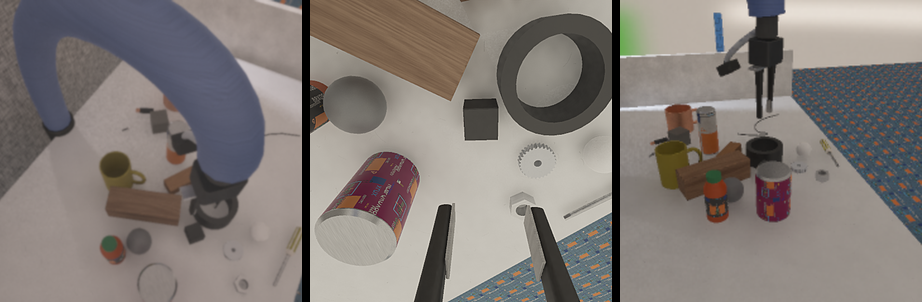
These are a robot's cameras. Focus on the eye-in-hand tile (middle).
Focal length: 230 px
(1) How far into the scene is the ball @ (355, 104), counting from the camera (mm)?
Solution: About 214 mm.
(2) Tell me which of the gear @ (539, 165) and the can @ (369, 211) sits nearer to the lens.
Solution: Pretty sure it's the can.
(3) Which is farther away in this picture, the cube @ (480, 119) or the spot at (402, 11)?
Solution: The cube @ (480, 119) is further.
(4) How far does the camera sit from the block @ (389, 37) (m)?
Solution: I'd estimate 0.182 m.
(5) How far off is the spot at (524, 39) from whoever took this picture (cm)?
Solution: 18.4 cm, roughly.
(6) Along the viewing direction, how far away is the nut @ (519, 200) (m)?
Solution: Close to 0.303 m.
